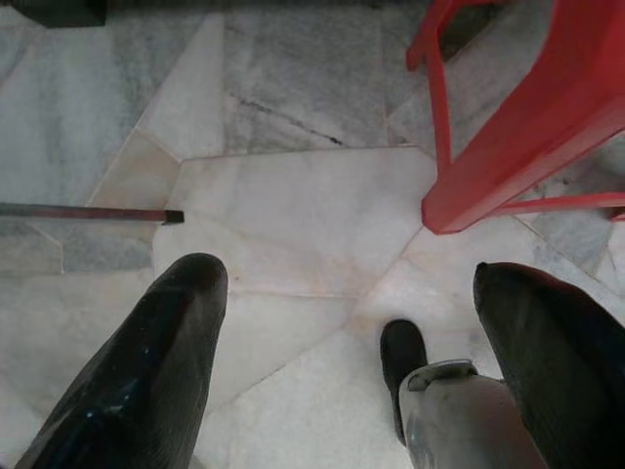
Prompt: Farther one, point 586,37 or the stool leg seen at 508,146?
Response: stool leg seen at 508,146

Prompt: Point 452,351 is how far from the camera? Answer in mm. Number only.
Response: 631

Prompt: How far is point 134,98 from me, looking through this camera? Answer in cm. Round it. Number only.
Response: 74

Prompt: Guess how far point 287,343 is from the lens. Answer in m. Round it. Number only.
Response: 0.66

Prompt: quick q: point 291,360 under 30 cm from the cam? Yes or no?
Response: no

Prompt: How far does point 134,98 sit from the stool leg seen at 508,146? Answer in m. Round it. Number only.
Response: 0.66

